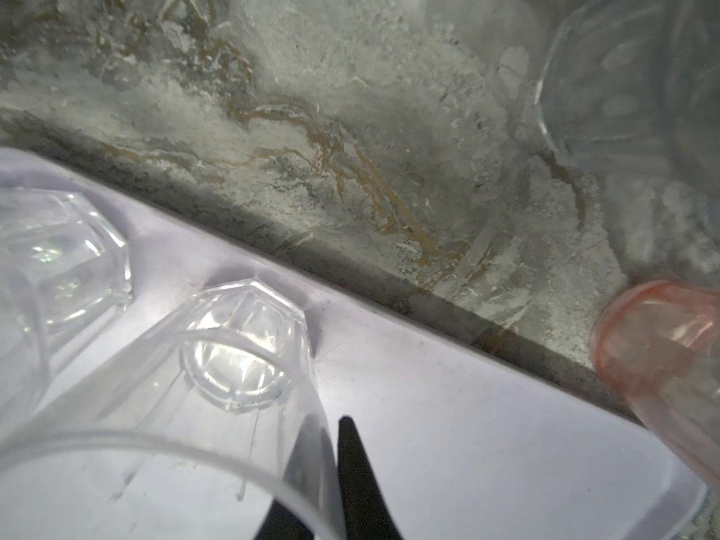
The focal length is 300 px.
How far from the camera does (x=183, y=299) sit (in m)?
0.127

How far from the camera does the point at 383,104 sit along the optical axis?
4.74 inches

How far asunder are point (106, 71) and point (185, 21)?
1.36 inches

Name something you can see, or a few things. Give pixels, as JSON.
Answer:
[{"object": "pink glass", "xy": [681, 374]}]

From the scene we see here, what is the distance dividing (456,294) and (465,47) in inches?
3.73

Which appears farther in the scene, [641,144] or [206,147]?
[641,144]

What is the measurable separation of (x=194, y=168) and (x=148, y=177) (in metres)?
0.019

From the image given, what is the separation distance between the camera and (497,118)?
0.128 metres

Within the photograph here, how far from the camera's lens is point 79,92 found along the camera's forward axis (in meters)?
0.104

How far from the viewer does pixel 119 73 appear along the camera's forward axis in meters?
0.104

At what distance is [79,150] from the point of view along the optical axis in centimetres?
10.9

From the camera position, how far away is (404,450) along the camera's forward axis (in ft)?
0.545

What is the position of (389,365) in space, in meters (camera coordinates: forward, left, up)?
(0.151, -0.013, -0.043)

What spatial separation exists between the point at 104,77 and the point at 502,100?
0.507 ft

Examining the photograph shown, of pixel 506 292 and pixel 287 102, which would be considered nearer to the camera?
pixel 287 102

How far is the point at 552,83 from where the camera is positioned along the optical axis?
0.418ft

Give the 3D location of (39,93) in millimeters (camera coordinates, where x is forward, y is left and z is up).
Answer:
(102, 121, 62)

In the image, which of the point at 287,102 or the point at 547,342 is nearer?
the point at 287,102
